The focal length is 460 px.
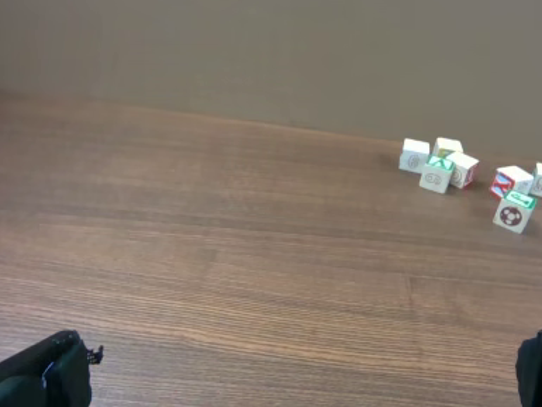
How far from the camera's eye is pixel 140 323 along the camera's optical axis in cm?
32.1

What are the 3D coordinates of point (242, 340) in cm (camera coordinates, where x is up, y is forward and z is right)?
(-9.2, 31.4, -1.8)

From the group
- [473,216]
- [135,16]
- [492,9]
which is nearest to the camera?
[473,216]

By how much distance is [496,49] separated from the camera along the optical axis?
0.534m

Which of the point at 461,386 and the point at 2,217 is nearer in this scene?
the point at 461,386

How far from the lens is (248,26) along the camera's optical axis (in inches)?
22.33

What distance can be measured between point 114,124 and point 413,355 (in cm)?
44.2

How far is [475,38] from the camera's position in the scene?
53.1cm

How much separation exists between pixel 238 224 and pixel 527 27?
41.6 centimetres

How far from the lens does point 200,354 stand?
0.302 meters

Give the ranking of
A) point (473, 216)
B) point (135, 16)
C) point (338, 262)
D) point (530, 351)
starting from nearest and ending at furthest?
point (530, 351) → point (338, 262) → point (473, 216) → point (135, 16)

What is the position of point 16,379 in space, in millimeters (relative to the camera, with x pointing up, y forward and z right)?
(-29, 79, -41)

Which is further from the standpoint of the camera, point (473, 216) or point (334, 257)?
point (473, 216)

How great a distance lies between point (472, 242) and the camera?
42.3 centimetres

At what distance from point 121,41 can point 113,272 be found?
0.366 m

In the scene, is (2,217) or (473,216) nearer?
(2,217)

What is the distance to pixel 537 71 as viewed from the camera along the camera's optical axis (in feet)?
1.768

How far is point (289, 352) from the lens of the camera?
1.007 ft

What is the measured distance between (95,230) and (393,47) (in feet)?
1.311

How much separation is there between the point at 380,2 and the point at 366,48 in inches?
2.22

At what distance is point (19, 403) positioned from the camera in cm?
7.9

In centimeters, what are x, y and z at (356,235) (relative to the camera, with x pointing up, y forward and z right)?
(-3.0, 42.1, 8.0)

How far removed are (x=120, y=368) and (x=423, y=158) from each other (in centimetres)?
38.9
